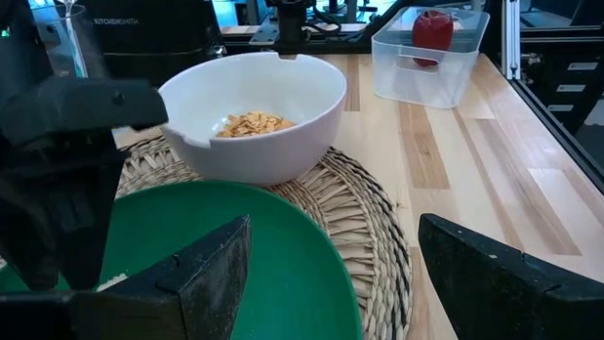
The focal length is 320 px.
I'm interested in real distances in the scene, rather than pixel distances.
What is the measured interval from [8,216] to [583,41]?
2.583ft

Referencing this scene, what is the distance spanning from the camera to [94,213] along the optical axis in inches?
6.60

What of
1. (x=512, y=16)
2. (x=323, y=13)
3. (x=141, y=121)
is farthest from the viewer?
(x=323, y=13)

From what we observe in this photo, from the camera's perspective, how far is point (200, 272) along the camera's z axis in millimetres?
67

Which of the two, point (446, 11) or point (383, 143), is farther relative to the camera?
point (446, 11)

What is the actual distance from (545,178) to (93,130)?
0.39 meters

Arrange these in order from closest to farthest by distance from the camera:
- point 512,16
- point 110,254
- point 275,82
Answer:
point 110,254, point 275,82, point 512,16

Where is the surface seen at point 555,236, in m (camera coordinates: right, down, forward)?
(0.221, 0.058, 0.267)

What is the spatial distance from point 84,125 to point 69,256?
83mm

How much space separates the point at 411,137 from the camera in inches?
15.39

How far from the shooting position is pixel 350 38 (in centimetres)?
60.6

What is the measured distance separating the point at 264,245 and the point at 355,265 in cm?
7.6

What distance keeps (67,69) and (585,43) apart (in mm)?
803

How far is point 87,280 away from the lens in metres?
0.17

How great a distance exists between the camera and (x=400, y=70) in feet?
1.42

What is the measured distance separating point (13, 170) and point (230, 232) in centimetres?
11.7

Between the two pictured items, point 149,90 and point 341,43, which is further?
point 341,43

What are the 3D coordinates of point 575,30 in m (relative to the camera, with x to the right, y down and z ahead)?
(0.498, -0.253, 0.565)

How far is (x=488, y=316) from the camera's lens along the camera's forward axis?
0.07 m

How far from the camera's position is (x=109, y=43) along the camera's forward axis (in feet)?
1.65

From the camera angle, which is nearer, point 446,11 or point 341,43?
point 446,11

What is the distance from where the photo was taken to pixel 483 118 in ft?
1.36

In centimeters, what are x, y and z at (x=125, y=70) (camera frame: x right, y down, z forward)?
(-29.4, -16.5, 52.9)
